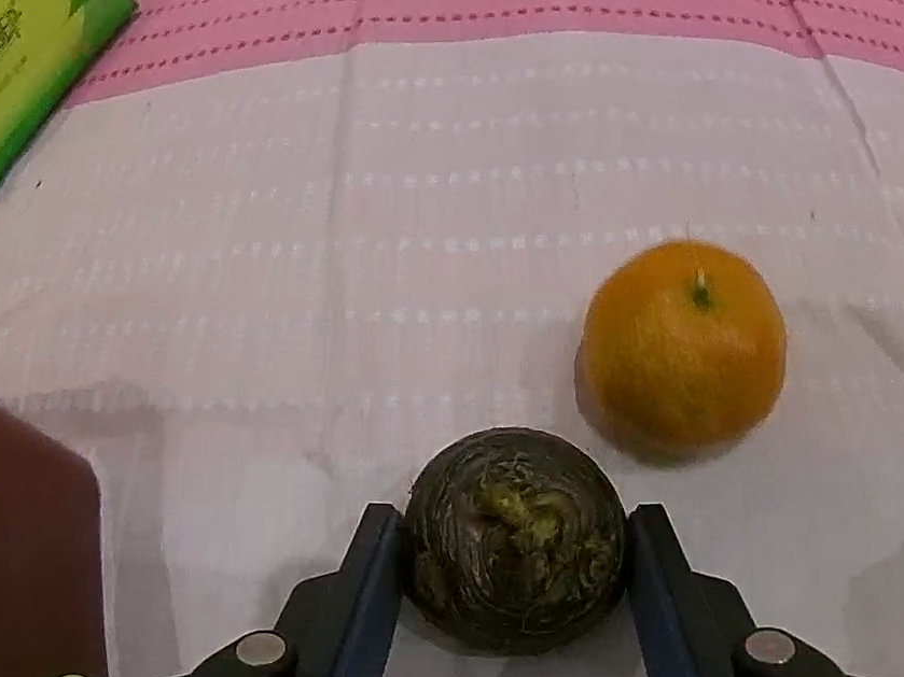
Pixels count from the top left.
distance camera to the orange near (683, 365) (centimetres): 10.9
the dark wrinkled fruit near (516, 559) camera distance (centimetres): 9.9
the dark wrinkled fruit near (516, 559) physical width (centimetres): 3.8
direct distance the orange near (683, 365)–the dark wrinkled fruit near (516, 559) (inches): 1.7
